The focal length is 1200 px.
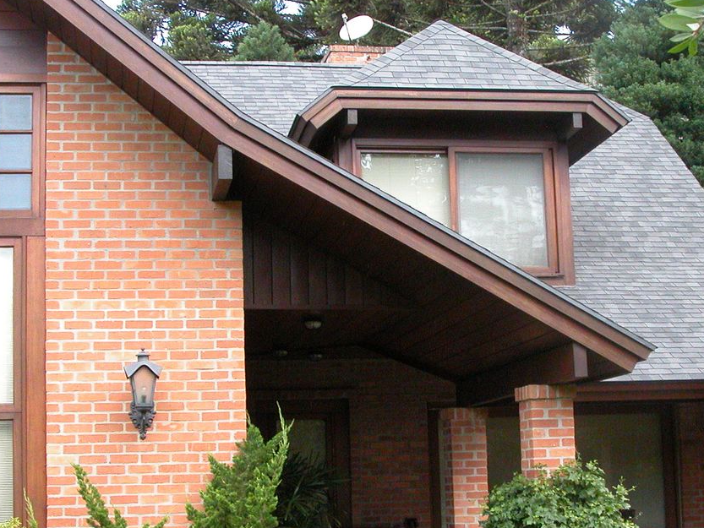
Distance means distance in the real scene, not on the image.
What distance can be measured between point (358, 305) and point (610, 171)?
245 inches

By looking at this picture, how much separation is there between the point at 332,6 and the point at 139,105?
1833cm

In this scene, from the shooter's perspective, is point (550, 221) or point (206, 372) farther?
point (550, 221)

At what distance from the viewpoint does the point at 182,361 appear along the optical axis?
9.35 meters

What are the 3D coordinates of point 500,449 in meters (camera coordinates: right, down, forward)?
(1.77, 2.20, 14.16)

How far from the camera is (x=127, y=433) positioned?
914 centimetres

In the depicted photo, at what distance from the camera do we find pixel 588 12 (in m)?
28.5

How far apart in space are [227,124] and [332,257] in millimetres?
1842

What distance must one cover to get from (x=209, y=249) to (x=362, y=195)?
1393 mm

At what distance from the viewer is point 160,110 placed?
9401mm

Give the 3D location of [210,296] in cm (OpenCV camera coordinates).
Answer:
(-111, 25, 946)

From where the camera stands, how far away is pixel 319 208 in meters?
9.22

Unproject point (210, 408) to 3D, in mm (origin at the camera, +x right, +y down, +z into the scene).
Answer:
(-1103, 1124, 9330)

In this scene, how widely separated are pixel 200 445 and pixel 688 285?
643 cm

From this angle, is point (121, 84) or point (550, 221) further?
point (550, 221)

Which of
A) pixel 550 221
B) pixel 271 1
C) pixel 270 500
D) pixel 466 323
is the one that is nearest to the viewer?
pixel 270 500

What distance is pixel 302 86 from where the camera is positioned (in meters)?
15.0

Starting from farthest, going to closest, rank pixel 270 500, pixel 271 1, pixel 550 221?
pixel 271 1
pixel 550 221
pixel 270 500

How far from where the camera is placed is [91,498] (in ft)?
27.4

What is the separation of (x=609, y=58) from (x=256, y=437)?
704 inches

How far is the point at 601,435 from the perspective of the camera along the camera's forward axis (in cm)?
1453

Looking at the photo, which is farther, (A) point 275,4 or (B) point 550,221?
(A) point 275,4

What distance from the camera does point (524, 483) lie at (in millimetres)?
9869
